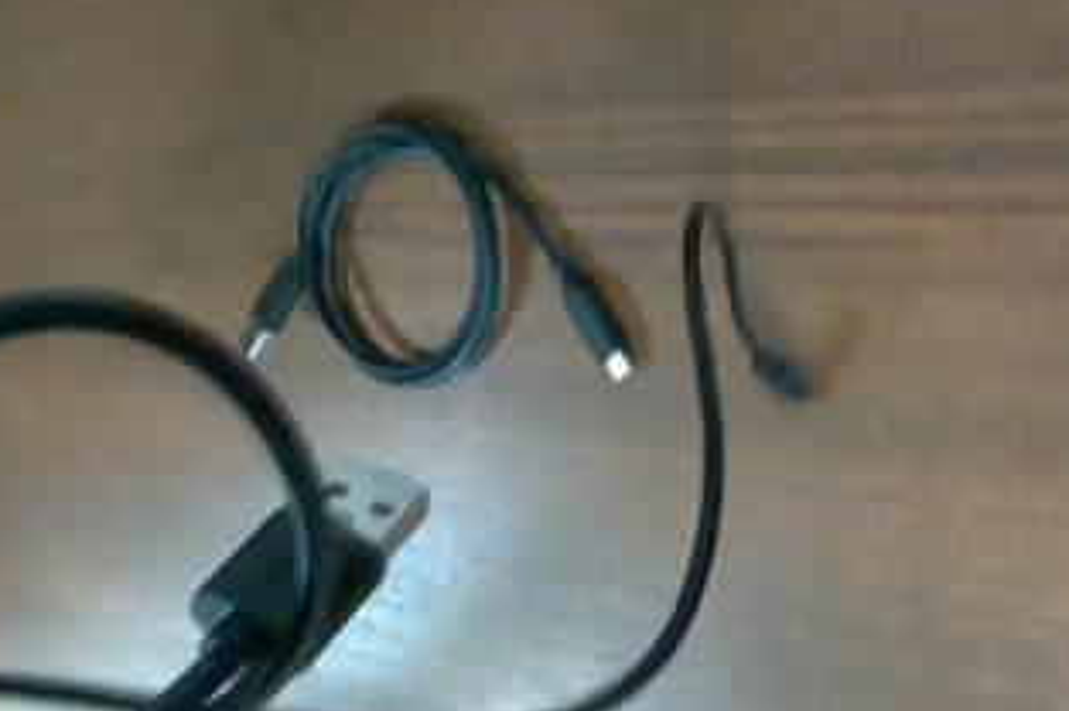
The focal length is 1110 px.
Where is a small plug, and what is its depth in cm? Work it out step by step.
Location: (592, 312)
Endpoints: (565, 270), (628, 375)
Size in the image = sqrt((628 - 565)^2 + (375 - 270)^2) = 122 px
Real size: about 3.7 cm
Distance from the camera = focal length * real size / size in the image = 1110 * 3.7 / 122 = 33.7 cm
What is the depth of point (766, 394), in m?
0.308
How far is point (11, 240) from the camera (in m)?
0.545
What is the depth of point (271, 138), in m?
0.411
